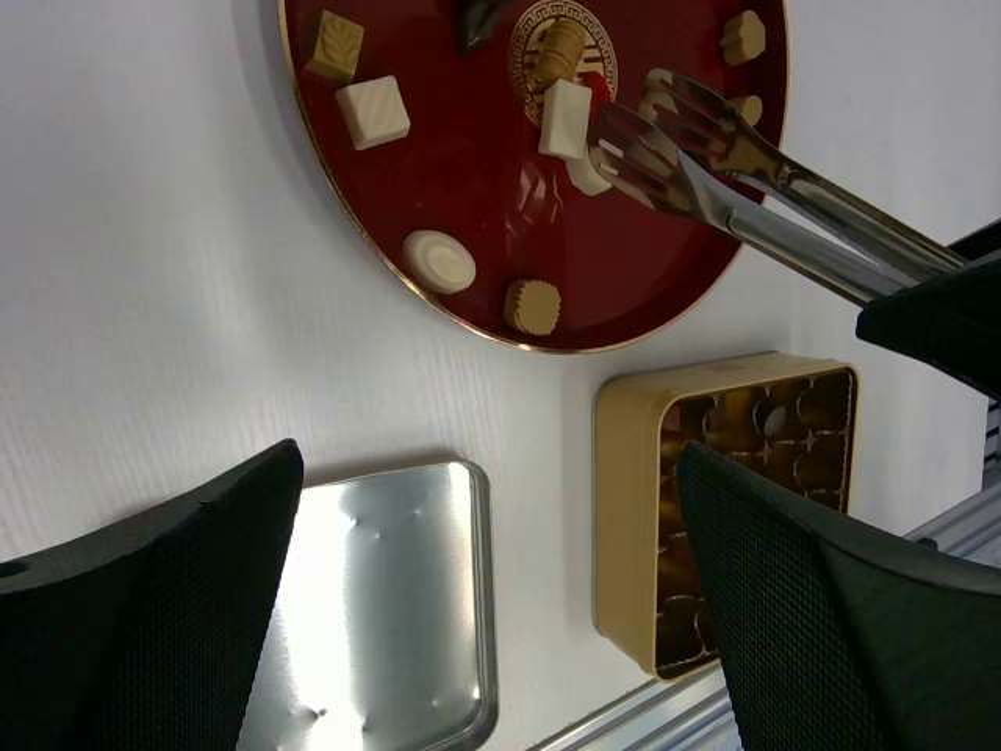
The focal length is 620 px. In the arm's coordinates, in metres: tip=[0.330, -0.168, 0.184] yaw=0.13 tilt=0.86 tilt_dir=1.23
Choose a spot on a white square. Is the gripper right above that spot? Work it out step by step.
White square: at (377, 118)
Where the gripper would land: (327, 375)
Offset right in the picture: about 0.021 m
Offset up in the picture: about 0.116 m
Picture right, in the arm's axes = (cos(yaw), sin(yaw)) = (cos(0.13), sin(0.13)) = (0.992, 0.130)
Picture up, in the arm's axes = (-sin(yaw), cos(yaw)) = (-0.130, 0.992)
Move = offset right * picture right + offset up * picture up = 0.021 * (0.992, 0.130) + 0.116 * (-0.130, 0.992) = (0.006, 0.118) m
Goal = tip + move = (0.330, -0.168) + (0.006, 0.118) = (0.336, -0.050) m
Distance to move = sqrt(0.006^2 + 0.118^2) = 0.118 m
Lined up (within 0.02 m)? 0.118 >= 0.02, so no
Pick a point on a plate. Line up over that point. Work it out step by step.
Plate: at (471, 179)
Where the gripper would land: (327, 375)
Offset right in the picture: about 0.074 m
Offset up in the picture: about 0.097 m
Picture right, in the arm's axes = (cos(yaw), sin(yaw)) = (cos(0.13), sin(0.13)) = (0.992, 0.130)
Picture up, in the arm's axes = (-sin(yaw), cos(yaw)) = (-0.130, 0.992)
Move = offset right * picture right + offset up * picture up = 0.074 * (0.992, 0.130) + 0.097 * (-0.130, 0.992) = (0.061, 0.106) m
Goal = tip + move = (0.330, -0.168) + (0.061, 0.106) = (0.391, -0.062) m
Distance to move = sqrt(0.061^2 + 0.106^2) = 0.122 m
Lined up to begin with (within 0.02 m)? 0.122 >= 0.02, so no
